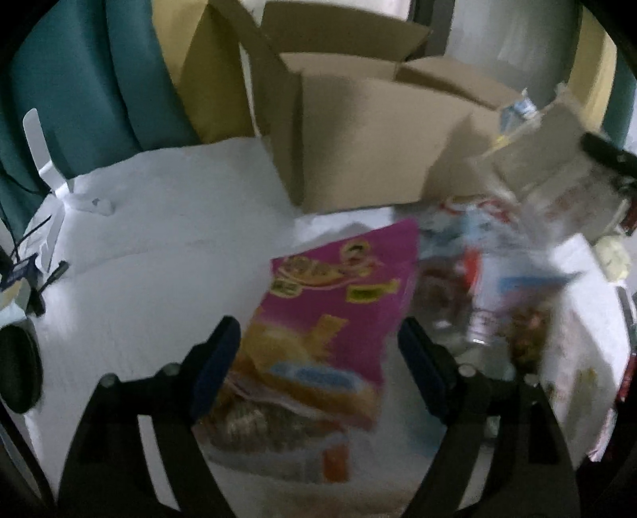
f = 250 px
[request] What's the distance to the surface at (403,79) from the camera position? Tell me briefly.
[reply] Approximately 33.9 centimetres.
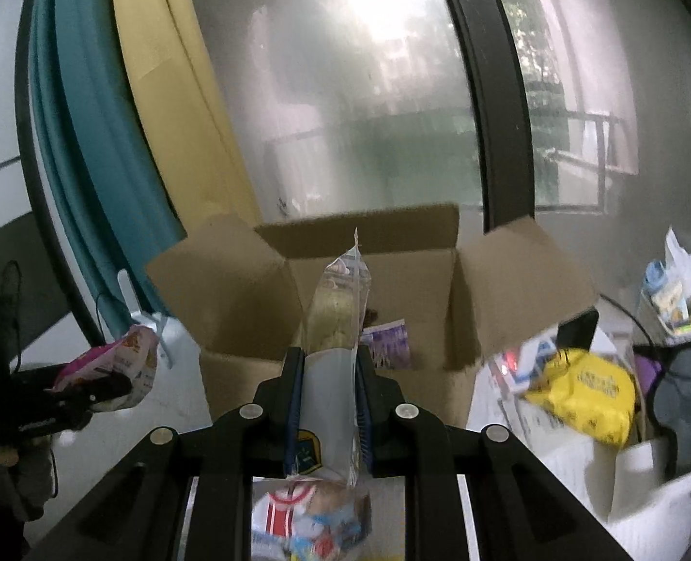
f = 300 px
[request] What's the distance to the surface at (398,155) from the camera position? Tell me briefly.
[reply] Approximately 41.1 centimetres.
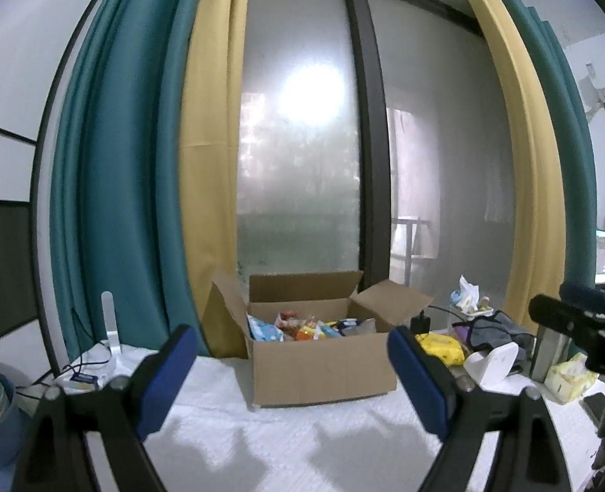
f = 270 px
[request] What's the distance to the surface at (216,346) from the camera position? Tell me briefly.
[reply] Approximately 57.2 centimetres.
